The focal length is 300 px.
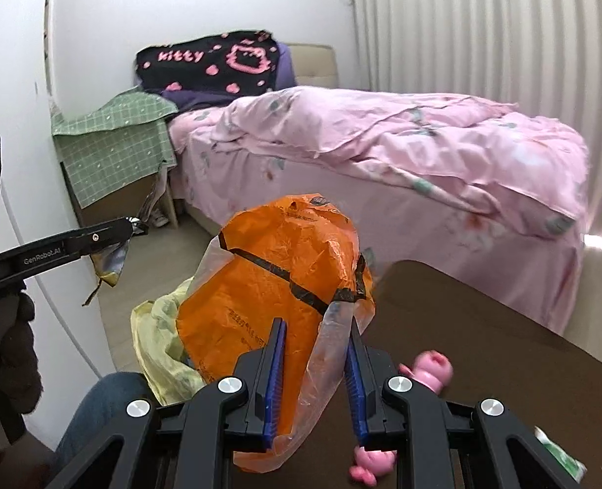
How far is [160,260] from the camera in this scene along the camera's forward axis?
1.47m

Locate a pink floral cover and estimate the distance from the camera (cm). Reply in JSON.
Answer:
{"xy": [387, 143], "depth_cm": 59.8}

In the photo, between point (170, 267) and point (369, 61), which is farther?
point (369, 61)

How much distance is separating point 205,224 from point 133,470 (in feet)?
5.18

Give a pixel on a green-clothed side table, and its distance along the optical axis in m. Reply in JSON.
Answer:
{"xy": [116, 152], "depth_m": 1.325}

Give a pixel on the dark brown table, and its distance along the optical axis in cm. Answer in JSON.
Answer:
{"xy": [485, 340], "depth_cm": 31.0}

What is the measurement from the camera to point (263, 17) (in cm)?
184.2

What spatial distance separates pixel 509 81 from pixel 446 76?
52.3 centimetres

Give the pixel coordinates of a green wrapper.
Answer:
[559, 458]

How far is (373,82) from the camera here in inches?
96.54

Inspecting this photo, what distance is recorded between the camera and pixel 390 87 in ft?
7.68

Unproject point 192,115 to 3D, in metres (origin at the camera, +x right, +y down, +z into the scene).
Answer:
(-0.581, -0.684, 1.447)

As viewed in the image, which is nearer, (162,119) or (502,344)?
(502,344)

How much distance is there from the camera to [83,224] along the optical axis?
1566 mm

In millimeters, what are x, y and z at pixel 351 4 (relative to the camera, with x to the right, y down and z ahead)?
(446, -2288, 2203)

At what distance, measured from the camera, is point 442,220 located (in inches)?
19.29

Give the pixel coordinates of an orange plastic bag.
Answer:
(264, 285)

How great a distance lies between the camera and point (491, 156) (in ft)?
1.35

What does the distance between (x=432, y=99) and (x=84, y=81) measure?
1906 millimetres

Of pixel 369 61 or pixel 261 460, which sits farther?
pixel 369 61

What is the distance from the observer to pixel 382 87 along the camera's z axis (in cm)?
240.1

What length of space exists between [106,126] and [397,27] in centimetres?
229.6
